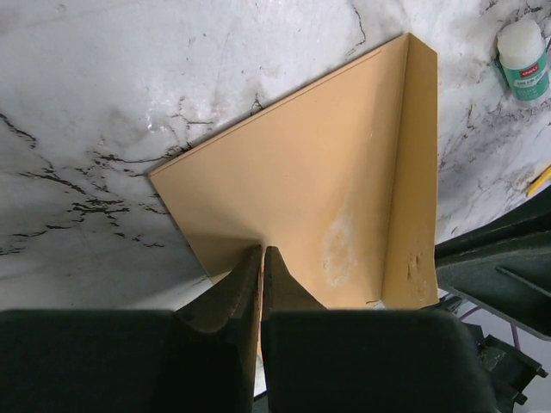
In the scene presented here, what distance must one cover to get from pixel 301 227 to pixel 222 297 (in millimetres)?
76

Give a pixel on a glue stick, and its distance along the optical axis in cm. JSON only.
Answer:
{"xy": [523, 53], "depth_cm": 16.7}

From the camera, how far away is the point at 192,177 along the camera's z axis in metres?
0.11

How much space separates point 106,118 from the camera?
0.273ft

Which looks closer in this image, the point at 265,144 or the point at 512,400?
the point at 265,144

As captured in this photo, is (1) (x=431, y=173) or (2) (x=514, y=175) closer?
(1) (x=431, y=173)

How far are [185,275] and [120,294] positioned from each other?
0.02 meters

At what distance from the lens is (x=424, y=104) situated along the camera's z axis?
0.14 m

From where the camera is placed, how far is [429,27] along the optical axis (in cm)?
13.7

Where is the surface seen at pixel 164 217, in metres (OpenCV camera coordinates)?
(-0.037, 0.002, 0.111)

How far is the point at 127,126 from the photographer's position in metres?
0.09

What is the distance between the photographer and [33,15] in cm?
6.5

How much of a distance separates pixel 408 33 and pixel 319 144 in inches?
2.18

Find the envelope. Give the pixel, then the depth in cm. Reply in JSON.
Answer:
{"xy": [318, 172], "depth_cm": 14.4}

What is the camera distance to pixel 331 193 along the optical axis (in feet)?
0.51

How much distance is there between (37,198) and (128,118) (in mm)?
30

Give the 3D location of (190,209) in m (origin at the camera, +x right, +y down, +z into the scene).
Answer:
(-0.030, 0.000, 0.114)

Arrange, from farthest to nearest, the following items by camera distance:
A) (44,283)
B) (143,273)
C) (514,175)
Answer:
(514,175) > (143,273) > (44,283)

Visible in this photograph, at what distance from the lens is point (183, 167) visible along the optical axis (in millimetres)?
103
